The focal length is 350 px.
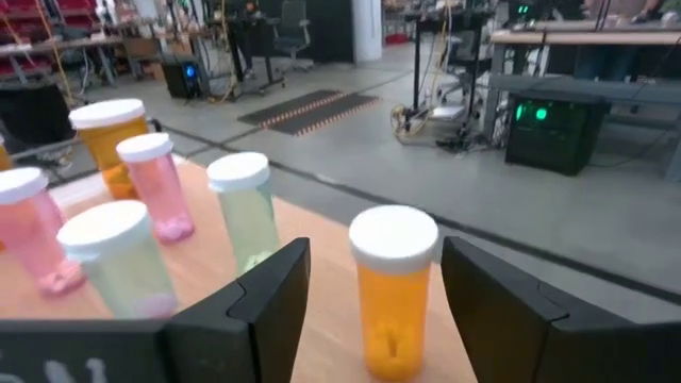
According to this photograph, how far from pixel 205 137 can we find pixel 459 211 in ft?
7.953

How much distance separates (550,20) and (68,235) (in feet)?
9.983

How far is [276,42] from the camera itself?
504.0 centimetres

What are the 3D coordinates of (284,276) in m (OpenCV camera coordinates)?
(-0.013, 0.018, 0.077)

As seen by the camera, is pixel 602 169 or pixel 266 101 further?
pixel 266 101

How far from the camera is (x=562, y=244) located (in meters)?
1.657

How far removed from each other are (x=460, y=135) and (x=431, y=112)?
438 mm

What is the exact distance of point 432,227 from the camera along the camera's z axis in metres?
0.108

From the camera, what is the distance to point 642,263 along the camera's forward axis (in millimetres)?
1518

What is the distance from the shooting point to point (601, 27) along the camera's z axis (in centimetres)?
208.5

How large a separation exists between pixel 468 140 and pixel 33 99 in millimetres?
3628

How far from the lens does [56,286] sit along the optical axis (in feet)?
0.577

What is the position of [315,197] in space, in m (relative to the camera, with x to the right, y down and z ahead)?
(-0.187, 0.025, 2.190)

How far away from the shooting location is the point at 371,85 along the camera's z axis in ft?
14.952

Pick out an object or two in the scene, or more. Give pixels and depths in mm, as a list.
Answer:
- small orange bottle [393,289]: 105 mm

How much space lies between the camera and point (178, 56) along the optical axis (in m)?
4.436

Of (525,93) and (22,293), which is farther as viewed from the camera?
(525,93)

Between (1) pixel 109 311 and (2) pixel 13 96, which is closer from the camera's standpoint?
(1) pixel 109 311
